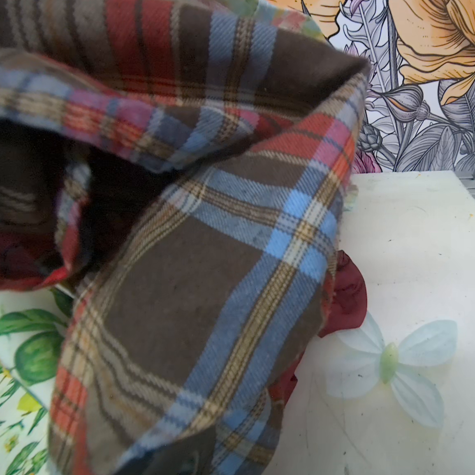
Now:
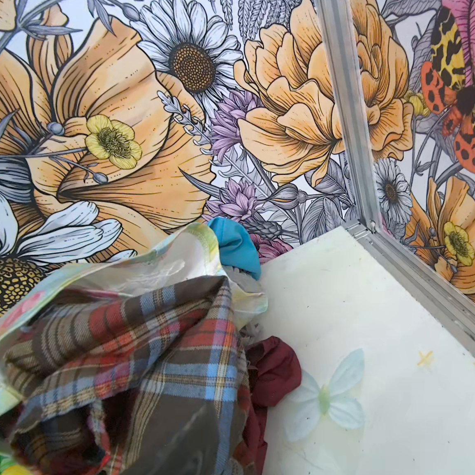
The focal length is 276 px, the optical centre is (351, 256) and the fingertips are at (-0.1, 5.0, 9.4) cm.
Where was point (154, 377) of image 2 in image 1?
[187, 186]
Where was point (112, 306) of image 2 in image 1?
out of view
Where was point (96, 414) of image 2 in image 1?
[72, 189]
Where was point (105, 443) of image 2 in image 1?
[68, 245]
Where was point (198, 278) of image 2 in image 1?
[320, 44]
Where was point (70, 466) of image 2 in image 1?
[14, 262]
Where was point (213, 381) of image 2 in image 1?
[292, 225]
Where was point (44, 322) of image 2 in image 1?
out of view
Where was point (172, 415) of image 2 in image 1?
[193, 255]
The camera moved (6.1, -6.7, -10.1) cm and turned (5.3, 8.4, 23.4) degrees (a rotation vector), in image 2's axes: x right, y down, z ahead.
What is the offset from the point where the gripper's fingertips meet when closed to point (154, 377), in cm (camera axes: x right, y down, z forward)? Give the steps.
Match in image 1: (187, 186)
Lens distortion: small, but non-square pixels can throw off triangulation
Depth by eye ≈ 19.8 cm
Right of the camera ≈ -14.2 cm
Down from the camera ≈ 8.1 cm
From the fingertips = (right, down, depth) - fingertips = (-14.2, 8.1, 19.8) - (-0.1, 5.0, 9.4) = (-14.1, 3.1, 10.4) cm
Between the fingers? no
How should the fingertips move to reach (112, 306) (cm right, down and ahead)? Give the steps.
Match in image 1: out of view, so can't triangulate
Depth by eye ≈ 18.6 cm
Right of the camera ≈ -16.1 cm
Down from the camera ≈ 3.1 cm
From the fingertips = (right, down, depth) - fingertips = (-16.1, 3.1, 18.6) - (-0.1, 5.0, 9.4) = (-16.0, -1.9, 9.2) cm
Between the fingers? no
